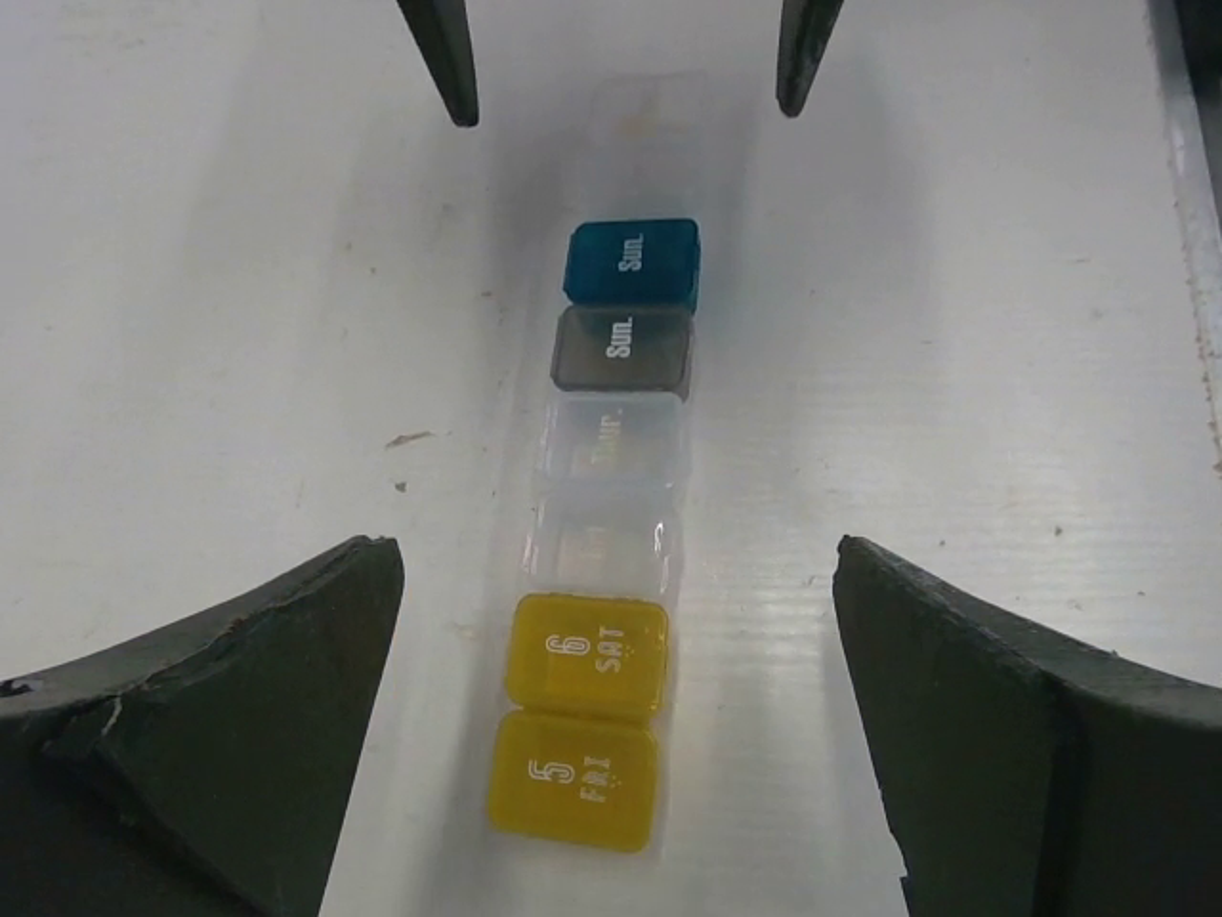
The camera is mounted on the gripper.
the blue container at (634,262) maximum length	4.0 cm
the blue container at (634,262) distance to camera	22.2 cm
